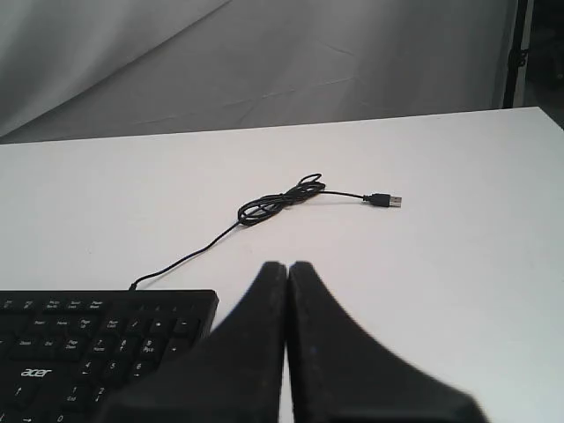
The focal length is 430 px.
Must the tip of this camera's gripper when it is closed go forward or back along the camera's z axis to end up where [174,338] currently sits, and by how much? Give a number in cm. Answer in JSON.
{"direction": "forward", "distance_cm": 20.1}

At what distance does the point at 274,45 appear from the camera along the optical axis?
1.00m

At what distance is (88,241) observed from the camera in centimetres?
46.8

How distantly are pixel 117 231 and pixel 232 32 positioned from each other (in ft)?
2.17

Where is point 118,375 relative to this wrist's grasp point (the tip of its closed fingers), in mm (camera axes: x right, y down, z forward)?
(-112, 90, 179)

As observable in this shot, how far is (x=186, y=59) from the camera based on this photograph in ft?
3.38

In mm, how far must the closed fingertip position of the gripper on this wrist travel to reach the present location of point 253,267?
286

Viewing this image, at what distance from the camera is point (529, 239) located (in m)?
0.39

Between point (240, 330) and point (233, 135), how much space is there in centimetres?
60.3

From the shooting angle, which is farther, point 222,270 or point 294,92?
point 294,92

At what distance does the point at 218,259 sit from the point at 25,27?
90.2 centimetres

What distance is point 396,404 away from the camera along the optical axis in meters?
0.05

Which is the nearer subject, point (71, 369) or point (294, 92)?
point (71, 369)

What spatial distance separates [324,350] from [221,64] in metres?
1.03

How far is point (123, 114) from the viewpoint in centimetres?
110.9

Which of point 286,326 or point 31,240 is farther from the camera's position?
point 31,240

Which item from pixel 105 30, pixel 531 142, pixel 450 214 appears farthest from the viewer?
pixel 105 30

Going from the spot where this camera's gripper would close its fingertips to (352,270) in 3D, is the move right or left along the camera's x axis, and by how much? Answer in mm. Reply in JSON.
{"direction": "right", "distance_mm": 62}

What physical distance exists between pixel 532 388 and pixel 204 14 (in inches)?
36.73

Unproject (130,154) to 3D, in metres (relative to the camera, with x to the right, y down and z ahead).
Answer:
(-0.223, -0.059, 0.646)

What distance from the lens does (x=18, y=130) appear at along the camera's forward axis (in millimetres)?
1147

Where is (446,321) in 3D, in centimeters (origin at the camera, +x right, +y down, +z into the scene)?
(12.4, 9.5, 32.8)

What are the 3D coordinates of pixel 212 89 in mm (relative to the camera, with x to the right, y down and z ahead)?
(-167, -257, 1064)

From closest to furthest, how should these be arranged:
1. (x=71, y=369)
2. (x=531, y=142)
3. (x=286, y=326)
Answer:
1. (x=286, y=326)
2. (x=71, y=369)
3. (x=531, y=142)

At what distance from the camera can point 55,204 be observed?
0.54 m

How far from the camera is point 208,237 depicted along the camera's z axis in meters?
0.45

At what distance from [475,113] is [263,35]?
54.1cm
